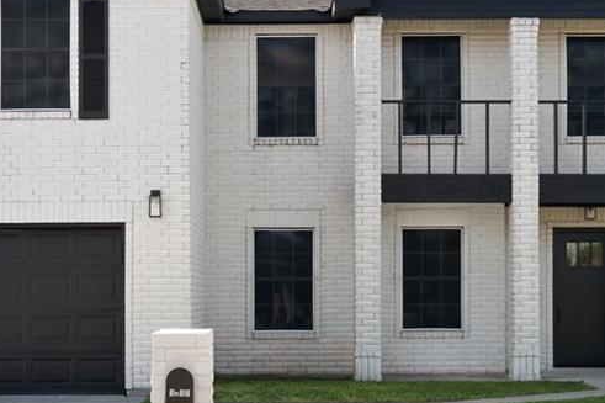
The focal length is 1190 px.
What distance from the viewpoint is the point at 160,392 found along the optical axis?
794 cm

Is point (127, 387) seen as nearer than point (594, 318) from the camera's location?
Yes

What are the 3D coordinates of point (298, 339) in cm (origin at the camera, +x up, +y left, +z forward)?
(-211, 6, 1839)

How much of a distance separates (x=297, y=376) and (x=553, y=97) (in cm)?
584

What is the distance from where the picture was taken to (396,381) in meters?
17.4

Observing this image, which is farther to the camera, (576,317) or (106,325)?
(576,317)

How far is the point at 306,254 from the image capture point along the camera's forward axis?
18.6 m

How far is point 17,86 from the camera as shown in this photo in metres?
15.5

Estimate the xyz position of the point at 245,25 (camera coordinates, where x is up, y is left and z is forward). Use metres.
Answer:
(2.73, 0.88, 18.33)

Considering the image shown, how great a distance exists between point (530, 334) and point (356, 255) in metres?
2.76

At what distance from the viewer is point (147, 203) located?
51.1 ft

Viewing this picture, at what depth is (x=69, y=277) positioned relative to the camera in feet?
51.6

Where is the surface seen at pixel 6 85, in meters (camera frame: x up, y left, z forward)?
(1.52, 3.89, 15.46)

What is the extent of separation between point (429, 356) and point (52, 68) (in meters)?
7.26

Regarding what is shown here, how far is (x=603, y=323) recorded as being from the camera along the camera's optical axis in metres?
19.0

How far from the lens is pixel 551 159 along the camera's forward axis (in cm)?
1843

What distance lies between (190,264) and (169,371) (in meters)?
7.81

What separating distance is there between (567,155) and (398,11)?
3620mm

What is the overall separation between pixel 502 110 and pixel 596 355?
412cm

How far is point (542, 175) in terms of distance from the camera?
1787cm

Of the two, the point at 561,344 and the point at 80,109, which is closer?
the point at 80,109
